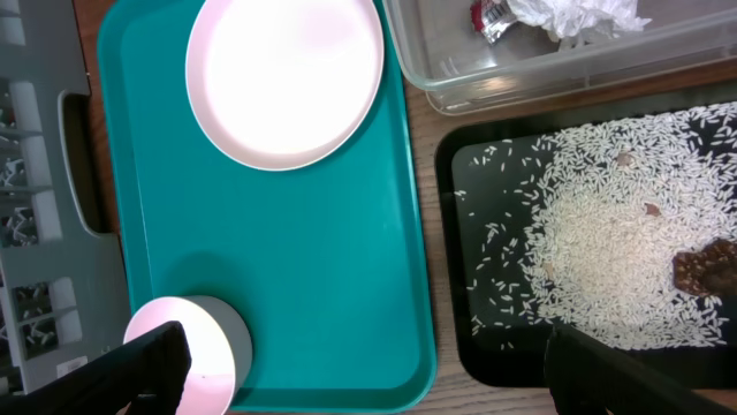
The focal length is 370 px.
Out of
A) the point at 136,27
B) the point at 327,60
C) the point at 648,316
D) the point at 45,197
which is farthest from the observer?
the point at 136,27

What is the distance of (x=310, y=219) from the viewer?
0.338m

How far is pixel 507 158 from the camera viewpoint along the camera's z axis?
29.1cm

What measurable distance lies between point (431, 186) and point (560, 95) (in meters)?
0.117

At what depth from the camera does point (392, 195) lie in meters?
0.317

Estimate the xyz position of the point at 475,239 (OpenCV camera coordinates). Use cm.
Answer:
(8.8, 2.7, 30.0)

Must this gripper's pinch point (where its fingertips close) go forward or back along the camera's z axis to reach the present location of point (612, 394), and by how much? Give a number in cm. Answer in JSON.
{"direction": "back", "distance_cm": 2.4}

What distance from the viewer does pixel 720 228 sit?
0.254m

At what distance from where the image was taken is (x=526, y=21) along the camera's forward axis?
247 mm

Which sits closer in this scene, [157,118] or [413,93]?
[413,93]

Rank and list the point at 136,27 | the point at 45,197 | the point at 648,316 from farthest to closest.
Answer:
the point at 136,27, the point at 45,197, the point at 648,316

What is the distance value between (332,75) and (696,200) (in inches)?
11.41

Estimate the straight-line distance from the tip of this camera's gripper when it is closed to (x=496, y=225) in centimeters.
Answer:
22.7

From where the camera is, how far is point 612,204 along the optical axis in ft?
0.892

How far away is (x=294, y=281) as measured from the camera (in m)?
0.344

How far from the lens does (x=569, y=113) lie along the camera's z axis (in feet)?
0.909

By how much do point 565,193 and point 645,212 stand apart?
0.177ft

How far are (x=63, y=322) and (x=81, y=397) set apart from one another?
1.206 feet

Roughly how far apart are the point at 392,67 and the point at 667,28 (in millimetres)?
182

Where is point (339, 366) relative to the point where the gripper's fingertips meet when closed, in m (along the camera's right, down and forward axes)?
(-0.023, 0.109, 0.241)

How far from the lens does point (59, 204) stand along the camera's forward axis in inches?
13.96

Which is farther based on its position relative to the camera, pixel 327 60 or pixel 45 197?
pixel 45 197

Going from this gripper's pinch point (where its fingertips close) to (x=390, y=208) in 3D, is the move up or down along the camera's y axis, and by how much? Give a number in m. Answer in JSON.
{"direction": "up", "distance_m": 0.033}

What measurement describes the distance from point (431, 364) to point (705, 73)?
0.288 m

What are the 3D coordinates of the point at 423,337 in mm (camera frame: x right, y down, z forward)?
(49, 110, 313)

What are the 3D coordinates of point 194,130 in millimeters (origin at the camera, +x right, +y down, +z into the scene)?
(-169, -74, 369)

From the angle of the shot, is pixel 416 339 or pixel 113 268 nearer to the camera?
pixel 416 339
